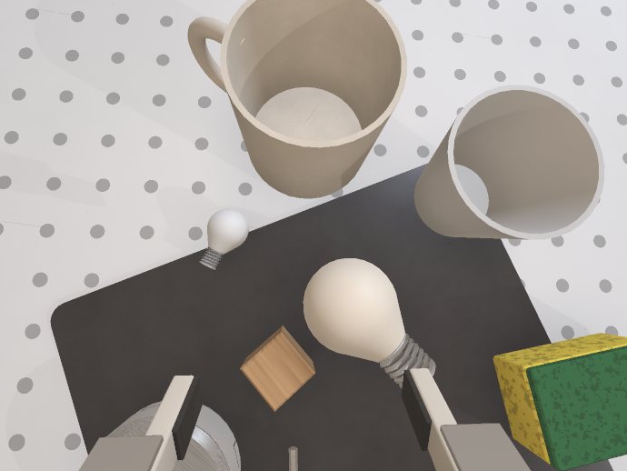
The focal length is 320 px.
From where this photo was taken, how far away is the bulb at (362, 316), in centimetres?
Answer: Approximately 16.7 centimetres.
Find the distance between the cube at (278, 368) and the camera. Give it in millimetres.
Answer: Approximately 184 millimetres.
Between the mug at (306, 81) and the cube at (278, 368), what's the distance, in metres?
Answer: Approximately 0.201 metres.
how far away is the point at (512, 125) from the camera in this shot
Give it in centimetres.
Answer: Approximately 19.2 centimetres.
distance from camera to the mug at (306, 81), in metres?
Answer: Approximately 0.237 metres.
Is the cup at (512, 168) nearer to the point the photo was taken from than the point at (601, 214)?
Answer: Yes.
